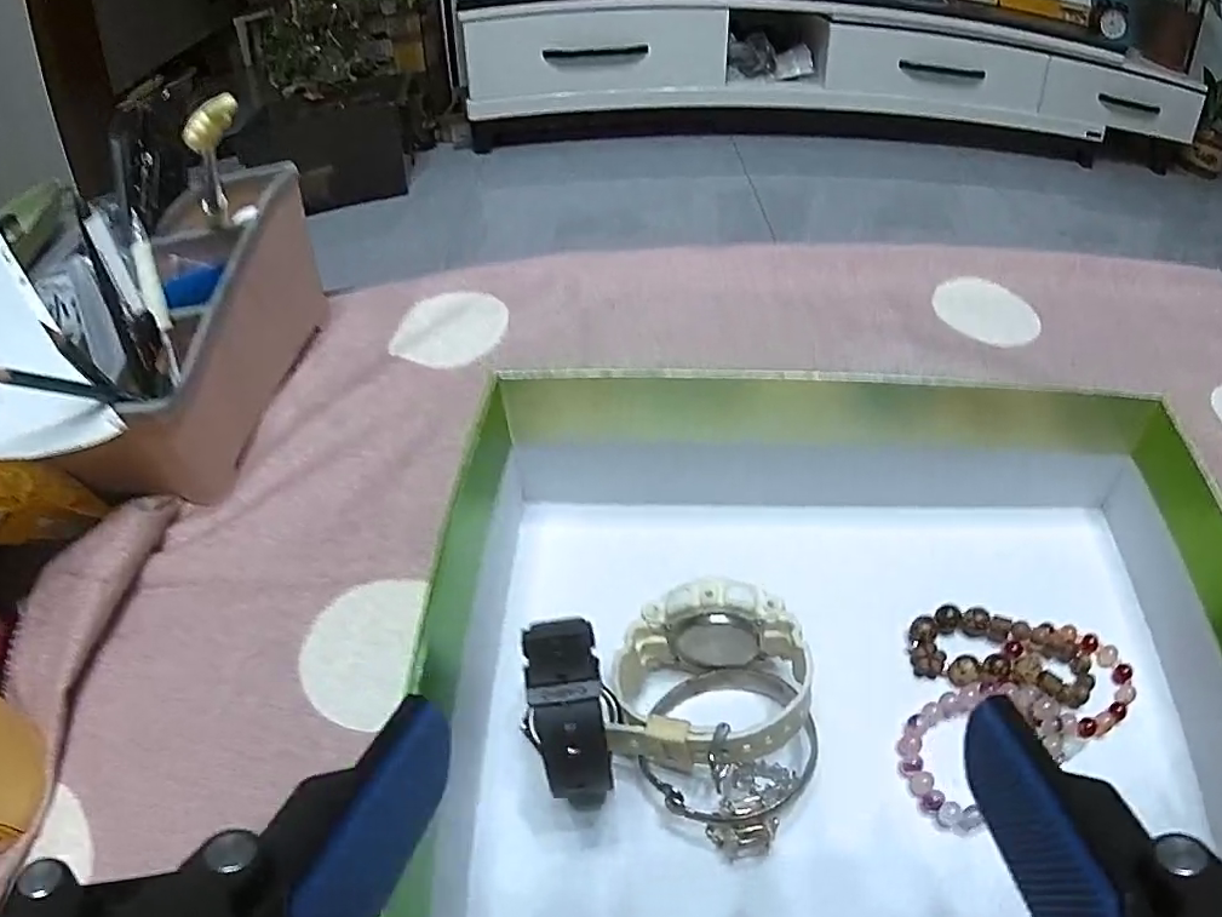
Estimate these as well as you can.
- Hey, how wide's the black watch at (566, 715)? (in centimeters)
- Approximately 2.2 centimeters
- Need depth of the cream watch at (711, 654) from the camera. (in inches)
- Approximately 10.0 inches
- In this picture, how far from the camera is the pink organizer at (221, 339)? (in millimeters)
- Approximately 300 millimeters
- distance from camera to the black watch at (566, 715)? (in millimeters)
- Approximately 189 millimeters
